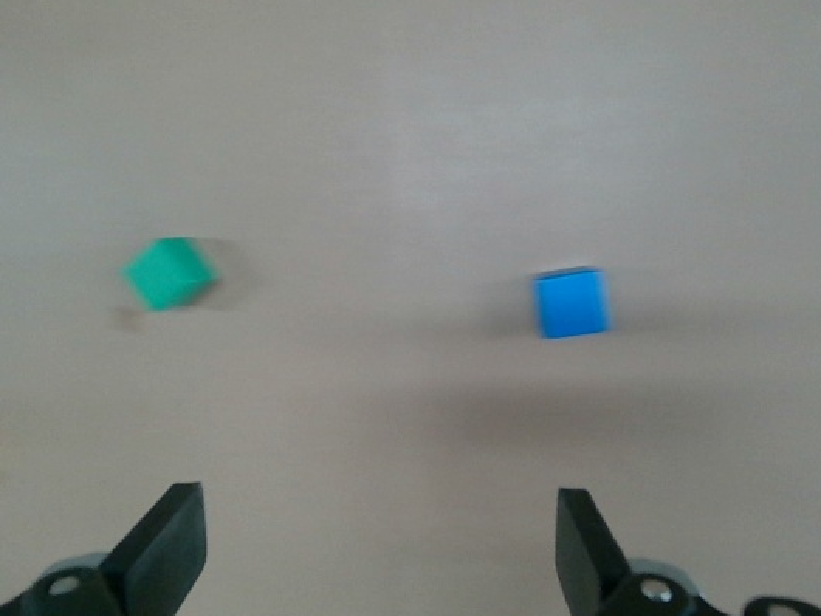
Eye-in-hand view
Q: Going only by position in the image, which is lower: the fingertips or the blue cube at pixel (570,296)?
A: In the image, the fingertips appear lower than the blue cube at pixel (570,296).
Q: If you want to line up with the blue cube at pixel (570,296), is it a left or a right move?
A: I'm going with right.
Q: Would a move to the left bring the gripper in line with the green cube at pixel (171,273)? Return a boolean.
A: True
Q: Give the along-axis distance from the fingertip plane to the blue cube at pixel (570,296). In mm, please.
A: Still 309 mm.
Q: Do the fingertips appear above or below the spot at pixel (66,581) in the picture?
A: In the picture, the fingertips are above the spot at pixel (66,581).
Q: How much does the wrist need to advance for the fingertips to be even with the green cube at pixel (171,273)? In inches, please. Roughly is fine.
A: Approximately 15 in.
